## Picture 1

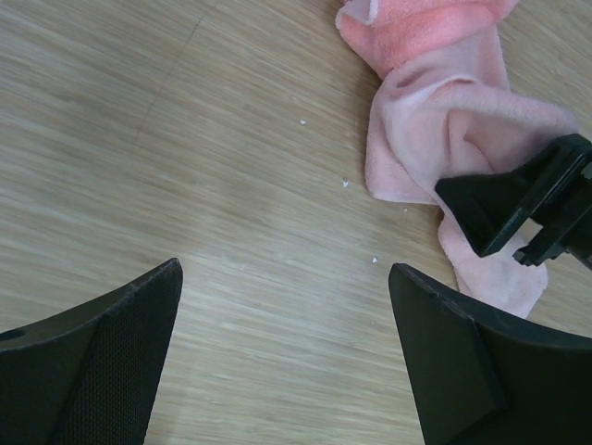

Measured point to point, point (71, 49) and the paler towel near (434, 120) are 10.5 inches apart.
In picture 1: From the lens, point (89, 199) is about 10.2 inches away.
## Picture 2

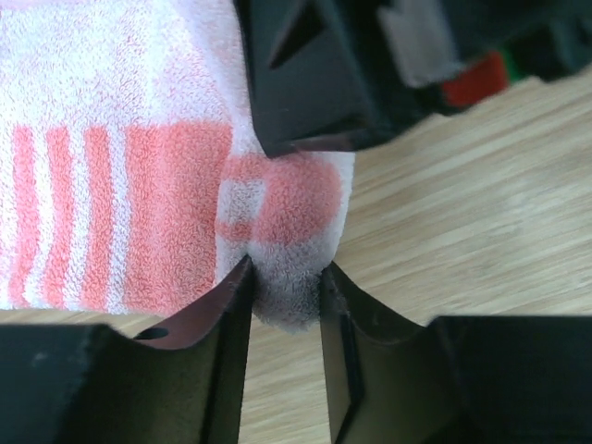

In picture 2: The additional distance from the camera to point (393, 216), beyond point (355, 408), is 2.7 inches.
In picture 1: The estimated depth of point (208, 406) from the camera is 12.1 inches.
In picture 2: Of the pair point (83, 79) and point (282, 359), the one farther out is point (282, 359).
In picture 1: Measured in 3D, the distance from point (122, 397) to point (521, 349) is 3.8 inches.
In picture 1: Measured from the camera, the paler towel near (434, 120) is 11.1 inches away.
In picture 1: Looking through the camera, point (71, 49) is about 9.6 inches away.
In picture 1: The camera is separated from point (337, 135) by 12.0 inches.
